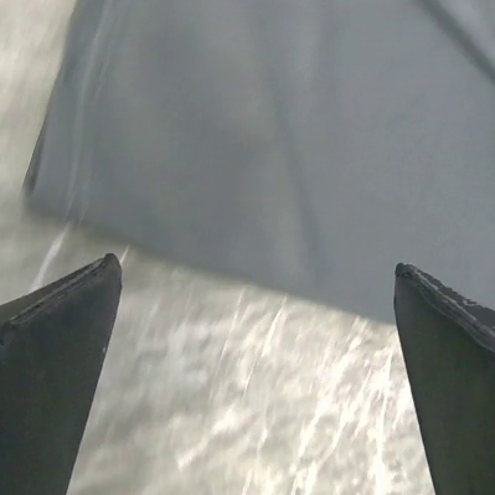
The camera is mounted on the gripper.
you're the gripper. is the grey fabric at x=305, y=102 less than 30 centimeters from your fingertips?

yep

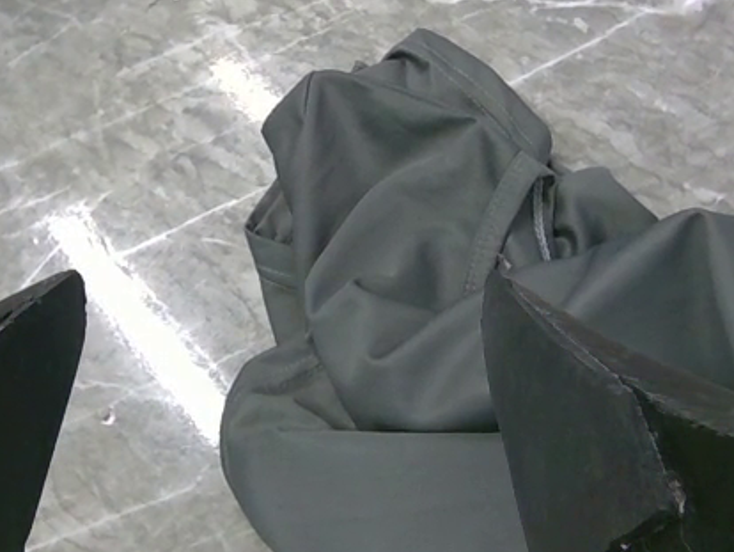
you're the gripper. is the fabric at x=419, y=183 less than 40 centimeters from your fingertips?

yep

